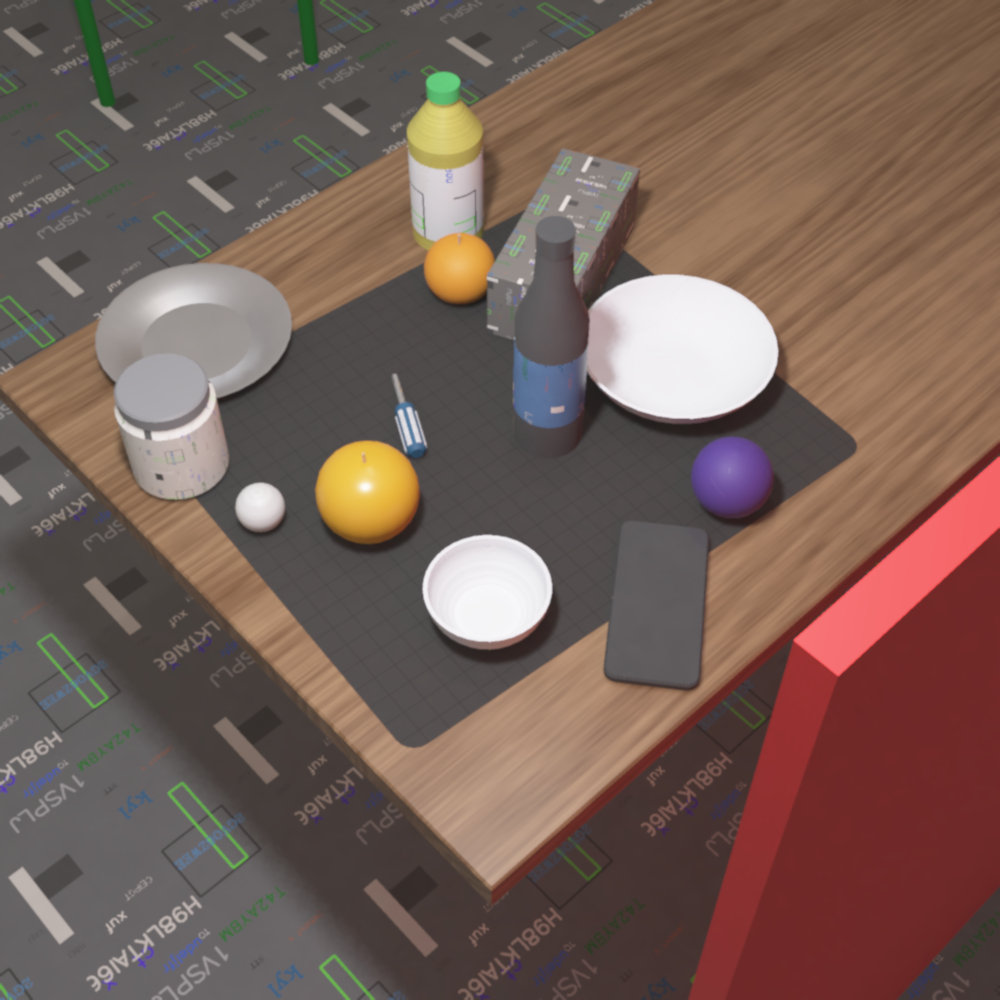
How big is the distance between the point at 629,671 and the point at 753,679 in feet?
2.718

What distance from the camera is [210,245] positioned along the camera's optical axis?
241.3cm

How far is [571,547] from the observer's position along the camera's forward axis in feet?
3.922

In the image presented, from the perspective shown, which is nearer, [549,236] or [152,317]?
[549,236]

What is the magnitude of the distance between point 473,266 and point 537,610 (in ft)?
1.168

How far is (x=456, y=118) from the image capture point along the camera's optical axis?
1.310m

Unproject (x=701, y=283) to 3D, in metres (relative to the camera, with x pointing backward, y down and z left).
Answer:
(-1.327, -0.196, -0.183)

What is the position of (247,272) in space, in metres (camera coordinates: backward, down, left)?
(-1.368, -0.213, 0.236)

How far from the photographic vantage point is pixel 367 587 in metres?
1.171

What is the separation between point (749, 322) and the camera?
1309 mm

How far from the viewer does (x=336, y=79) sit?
105.90 inches

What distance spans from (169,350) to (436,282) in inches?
9.83

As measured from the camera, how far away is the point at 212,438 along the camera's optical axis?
1.193m

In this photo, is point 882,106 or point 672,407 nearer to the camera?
point 672,407

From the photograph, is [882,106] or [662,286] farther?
[882,106]

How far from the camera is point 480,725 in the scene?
1094 mm

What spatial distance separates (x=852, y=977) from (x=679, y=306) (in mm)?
594
